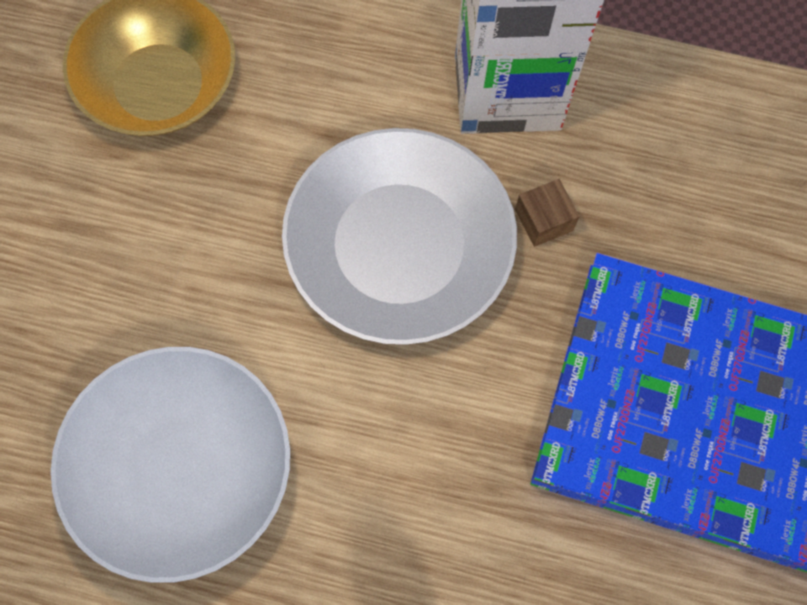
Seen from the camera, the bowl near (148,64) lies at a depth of 0.809 m.
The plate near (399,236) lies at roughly 0.764 m from the camera.
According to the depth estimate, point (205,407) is 0.717 m from the camera.
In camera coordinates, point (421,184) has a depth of 0.777 m.
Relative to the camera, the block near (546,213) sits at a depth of 0.748 m.
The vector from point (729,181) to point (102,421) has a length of 0.486 m.
